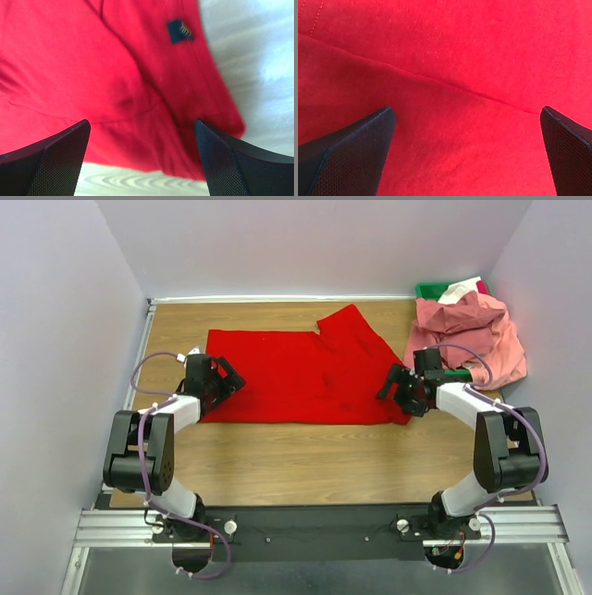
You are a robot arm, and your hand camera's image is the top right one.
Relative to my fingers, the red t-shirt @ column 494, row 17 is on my right.
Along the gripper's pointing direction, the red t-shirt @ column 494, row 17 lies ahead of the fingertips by 65 millimetres.
